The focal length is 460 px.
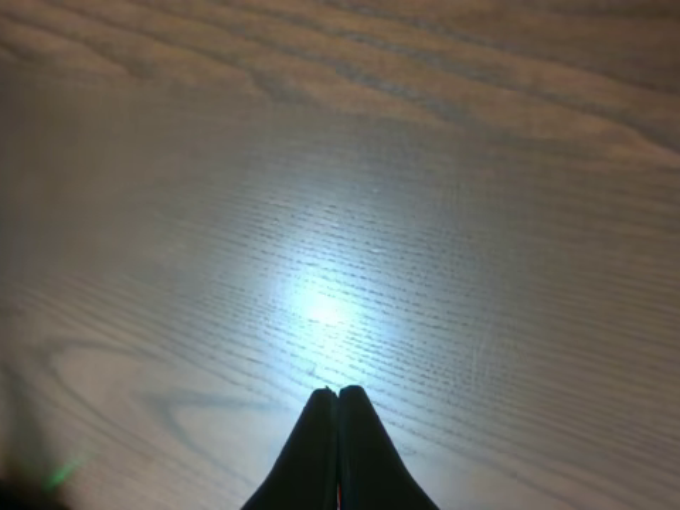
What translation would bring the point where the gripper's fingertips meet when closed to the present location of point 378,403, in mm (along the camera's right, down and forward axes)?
(24, 49, 166)

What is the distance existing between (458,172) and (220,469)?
25.6 cm

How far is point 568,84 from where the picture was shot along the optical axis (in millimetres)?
188

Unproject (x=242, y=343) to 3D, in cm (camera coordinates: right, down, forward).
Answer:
(-5.9, 5.4, 28.1)

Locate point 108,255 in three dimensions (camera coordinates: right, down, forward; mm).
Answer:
(-152, 0, 298)

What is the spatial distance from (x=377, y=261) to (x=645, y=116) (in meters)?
0.130

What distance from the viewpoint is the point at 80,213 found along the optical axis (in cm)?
29.5

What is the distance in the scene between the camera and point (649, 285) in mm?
200

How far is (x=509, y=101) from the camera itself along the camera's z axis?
197mm

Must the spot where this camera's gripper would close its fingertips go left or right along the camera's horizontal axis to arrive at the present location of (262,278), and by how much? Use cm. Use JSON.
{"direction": "left", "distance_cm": 4.2}

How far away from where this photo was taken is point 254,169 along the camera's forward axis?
24.5 cm

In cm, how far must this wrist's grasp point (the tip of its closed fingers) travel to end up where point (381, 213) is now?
14.7

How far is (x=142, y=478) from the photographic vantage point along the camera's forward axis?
35.0 centimetres

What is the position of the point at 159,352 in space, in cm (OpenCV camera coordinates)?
(-12.1, 6.5, 30.6)

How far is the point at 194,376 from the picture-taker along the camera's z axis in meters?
0.302

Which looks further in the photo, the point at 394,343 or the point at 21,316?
the point at 21,316

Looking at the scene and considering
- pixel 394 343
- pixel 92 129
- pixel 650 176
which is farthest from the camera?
pixel 92 129

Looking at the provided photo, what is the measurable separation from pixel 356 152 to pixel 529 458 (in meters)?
0.181

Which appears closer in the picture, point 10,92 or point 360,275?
point 360,275

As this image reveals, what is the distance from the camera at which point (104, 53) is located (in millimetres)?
256

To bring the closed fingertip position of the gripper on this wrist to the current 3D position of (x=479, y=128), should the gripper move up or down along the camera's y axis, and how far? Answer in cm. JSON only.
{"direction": "up", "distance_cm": 9.1}

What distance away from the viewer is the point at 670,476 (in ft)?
0.720

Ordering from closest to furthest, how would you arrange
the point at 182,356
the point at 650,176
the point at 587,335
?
1. the point at 650,176
2. the point at 587,335
3. the point at 182,356

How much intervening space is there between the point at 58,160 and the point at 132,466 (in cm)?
23.3

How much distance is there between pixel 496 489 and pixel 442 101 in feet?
0.676

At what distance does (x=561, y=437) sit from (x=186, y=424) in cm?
23.6

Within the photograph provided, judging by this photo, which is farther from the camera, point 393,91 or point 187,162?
point 187,162
